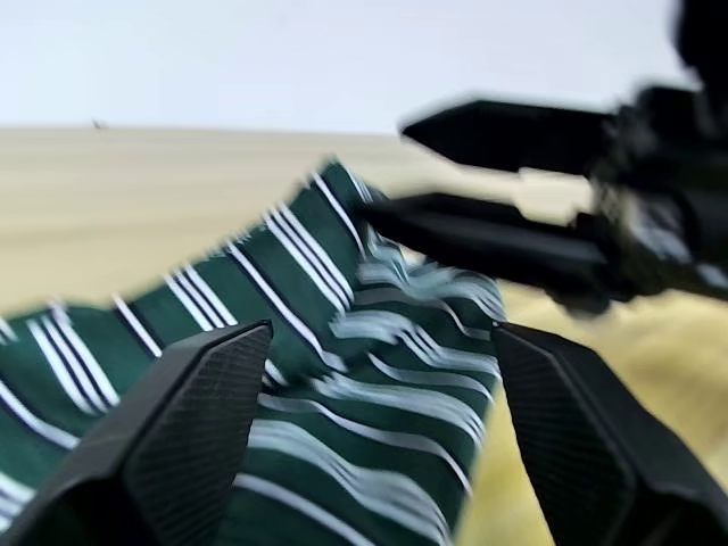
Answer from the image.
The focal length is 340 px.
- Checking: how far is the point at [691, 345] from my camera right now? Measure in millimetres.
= 228
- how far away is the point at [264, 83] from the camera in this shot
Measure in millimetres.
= 597
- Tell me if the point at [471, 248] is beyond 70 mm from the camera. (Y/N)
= Y
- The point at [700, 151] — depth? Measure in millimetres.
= 99
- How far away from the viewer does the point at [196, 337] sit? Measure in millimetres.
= 77
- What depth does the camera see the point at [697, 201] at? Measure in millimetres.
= 99
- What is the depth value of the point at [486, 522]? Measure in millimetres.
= 116
